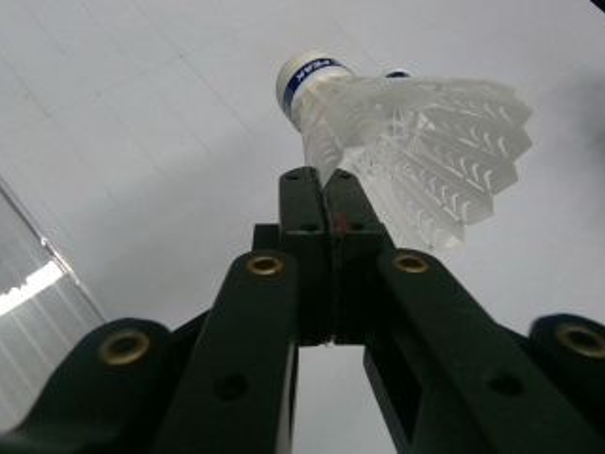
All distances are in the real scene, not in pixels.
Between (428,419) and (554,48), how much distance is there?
430 millimetres

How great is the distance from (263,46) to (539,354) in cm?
27.7

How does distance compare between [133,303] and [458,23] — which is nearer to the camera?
[133,303]

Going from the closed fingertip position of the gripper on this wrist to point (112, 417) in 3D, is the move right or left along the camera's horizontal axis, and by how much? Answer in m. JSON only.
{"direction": "left", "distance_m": 0.025}

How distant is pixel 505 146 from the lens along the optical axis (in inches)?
5.19

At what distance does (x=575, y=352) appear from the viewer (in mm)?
60

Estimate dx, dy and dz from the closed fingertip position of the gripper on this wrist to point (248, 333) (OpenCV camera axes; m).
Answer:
(-0.011, 0.021, -0.046)

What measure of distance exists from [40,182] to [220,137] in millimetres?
100

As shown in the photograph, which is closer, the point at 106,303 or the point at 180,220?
the point at 106,303

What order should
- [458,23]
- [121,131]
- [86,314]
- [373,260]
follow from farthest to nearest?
1. [458,23]
2. [121,131]
3. [86,314]
4. [373,260]

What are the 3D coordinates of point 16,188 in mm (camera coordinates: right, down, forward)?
(-147, -20, 206)

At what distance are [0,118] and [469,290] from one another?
0.943 feet

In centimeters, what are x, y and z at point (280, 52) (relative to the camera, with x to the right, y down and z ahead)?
(-1.6, -12.4, 29.0)

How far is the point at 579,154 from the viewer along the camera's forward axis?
332 mm

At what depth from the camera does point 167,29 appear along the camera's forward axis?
271 mm

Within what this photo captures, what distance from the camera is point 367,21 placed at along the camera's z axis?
328 mm

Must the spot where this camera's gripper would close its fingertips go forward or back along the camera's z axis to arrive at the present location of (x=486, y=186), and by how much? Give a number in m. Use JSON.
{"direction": "forward", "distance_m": 0.032}

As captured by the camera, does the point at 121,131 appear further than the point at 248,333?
Yes

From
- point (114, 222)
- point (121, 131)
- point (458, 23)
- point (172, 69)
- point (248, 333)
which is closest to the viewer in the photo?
point (248, 333)

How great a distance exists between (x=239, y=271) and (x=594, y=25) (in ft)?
1.635

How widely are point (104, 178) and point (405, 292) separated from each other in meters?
0.199

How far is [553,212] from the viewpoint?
0.300m

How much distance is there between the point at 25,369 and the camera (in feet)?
0.581

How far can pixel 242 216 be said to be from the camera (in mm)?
234

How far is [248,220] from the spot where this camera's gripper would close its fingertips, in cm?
13.1

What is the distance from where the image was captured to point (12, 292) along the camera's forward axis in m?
0.187

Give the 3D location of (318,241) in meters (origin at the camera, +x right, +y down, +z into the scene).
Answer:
(0.003, 0.003, 0.088)
